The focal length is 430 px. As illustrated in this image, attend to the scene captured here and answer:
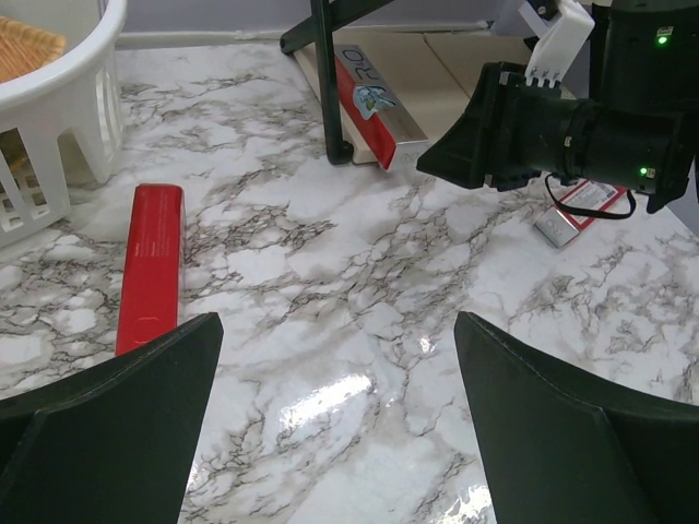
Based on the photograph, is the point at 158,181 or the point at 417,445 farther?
the point at 158,181

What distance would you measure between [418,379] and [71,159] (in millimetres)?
383

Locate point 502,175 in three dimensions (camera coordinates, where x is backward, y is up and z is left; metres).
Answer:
(-0.345, 0.075, -0.122)

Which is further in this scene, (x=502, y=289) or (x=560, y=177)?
(x=502, y=289)

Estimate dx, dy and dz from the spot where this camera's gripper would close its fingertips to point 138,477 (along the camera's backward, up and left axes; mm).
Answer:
(56, -27, 41)

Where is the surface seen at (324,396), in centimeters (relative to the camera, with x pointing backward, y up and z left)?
(-37.0, -11.2, 2.4)

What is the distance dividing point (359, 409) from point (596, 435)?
1.067ft

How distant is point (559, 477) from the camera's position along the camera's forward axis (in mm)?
75

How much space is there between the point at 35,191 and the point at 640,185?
450 mm

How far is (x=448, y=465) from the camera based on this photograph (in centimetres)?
36.8

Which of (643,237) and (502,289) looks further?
(643,237)

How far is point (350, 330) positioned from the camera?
410 millimetres

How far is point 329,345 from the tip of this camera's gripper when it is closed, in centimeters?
25.2

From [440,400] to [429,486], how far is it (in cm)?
7.5

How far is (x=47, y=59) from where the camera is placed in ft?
1.100

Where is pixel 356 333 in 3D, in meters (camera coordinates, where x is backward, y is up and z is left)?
(-0.410, -0.063, -0.004)

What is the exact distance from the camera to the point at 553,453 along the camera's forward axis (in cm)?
7.7

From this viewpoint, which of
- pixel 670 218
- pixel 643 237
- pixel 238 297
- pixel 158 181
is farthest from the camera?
pixel 670 218

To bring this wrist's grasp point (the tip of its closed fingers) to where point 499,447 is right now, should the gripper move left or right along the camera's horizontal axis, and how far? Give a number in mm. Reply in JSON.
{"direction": "right", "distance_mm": 43}

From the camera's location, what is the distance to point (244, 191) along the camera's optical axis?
461 mm

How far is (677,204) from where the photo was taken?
0.683m

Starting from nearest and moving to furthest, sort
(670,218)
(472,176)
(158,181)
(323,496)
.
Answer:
1. (323,496)
2. (472,176)
3. (158,181)
4. (670,218)

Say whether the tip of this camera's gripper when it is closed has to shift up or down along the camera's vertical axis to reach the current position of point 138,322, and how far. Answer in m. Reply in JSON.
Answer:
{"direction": "down", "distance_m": 0.022}

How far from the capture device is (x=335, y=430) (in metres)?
0.357

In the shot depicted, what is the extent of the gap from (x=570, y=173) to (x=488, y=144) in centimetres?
6.6

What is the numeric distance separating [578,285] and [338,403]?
1.141 feet

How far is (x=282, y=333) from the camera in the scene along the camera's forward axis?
38.9 cm
